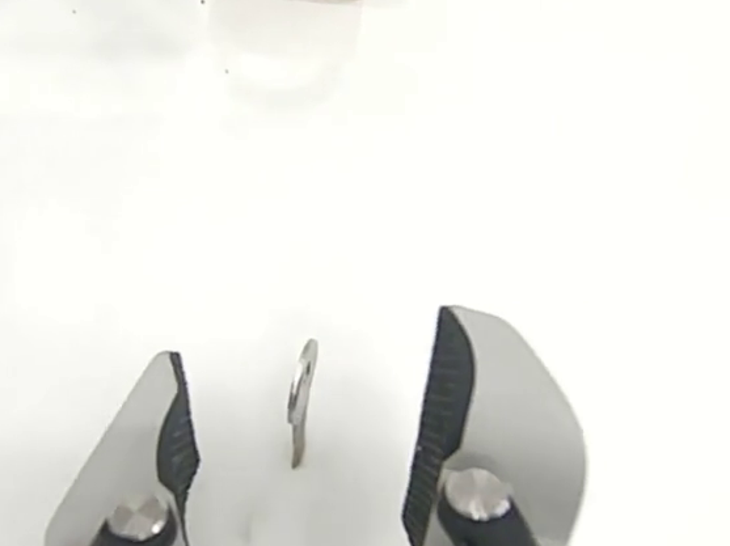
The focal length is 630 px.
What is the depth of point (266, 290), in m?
0.162
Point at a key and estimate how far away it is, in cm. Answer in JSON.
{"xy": [302, 401], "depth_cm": 15.7}
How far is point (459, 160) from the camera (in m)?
0.179
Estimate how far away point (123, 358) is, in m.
0.153
